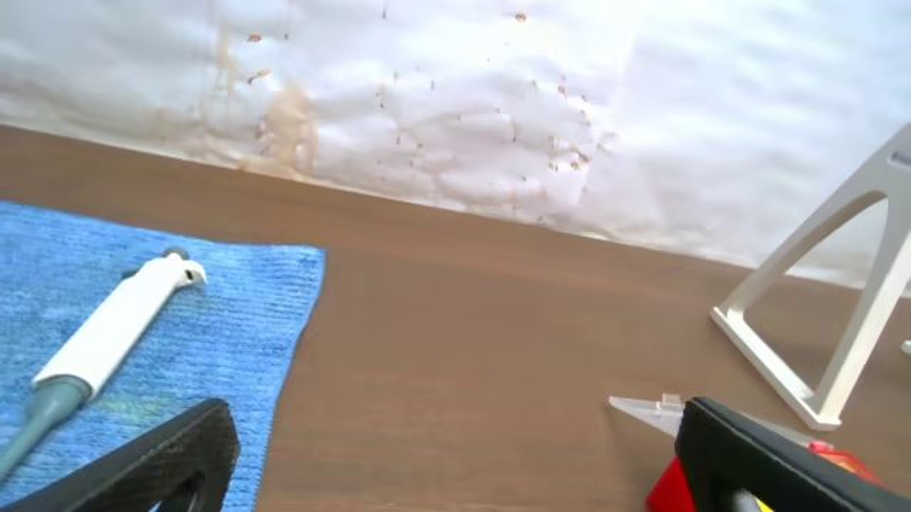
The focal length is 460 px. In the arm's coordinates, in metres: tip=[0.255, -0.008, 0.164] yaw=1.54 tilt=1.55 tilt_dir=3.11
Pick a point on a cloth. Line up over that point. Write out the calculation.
Cloth: at (214, 350)
Going straight down, the gripper lands: below the picture
Offset right in the picture: about -0.136 m
Offset up in the picture: about 0.173 m
Picture right, in the arm's axes = (cos(yaw), sin(yaw)) = (cos(1.54), sin(1.54)) = (0.031, 1.000)
Picture up, in the arm's axes = (-sin(yaw), cos(yaw)) = (-1.000, 0.031)
Move = offset right * picture right + offset up * picture up = -0.136 * (0.031, 1.000) + 0.173 * (-1.000, 0.031) = (-0.177, -0.131) m
Target = tip + move = (0.255, -0.008) + (-0.177, -0.131) = (0.078, -0.139) m
Length of the move = sqrt((-0.177)^2 + (-0.131)^2) = 0.220 m
Lined up before the move (within 0.02 m)? 0.220 >= 0.02, so no
